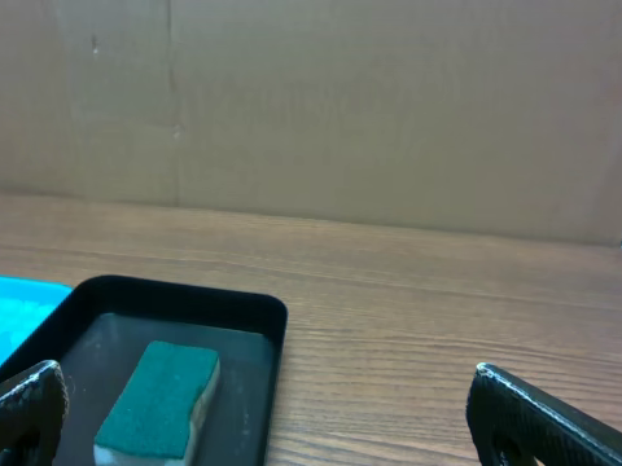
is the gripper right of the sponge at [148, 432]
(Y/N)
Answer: Y.
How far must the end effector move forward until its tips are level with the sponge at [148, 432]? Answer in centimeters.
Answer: That'd be 10.7cm.
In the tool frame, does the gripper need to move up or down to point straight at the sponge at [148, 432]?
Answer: To aim directly at the sponge at [148, 432], the end effector must shift, in its own frame, down.
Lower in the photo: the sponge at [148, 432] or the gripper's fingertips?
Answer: In the photo, the sponge at [148, 432] appears lower than the gripper's fingertips.
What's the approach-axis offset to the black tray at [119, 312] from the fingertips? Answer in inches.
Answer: Around 10.0in forward.
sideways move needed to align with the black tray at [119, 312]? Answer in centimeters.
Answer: Roughly 13.7cm to the left for the black tray at [119, 312].
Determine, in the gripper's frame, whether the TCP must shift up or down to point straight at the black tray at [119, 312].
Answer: In the gripper frame, the vertical direction toward the black tray at [119, 312] is down.
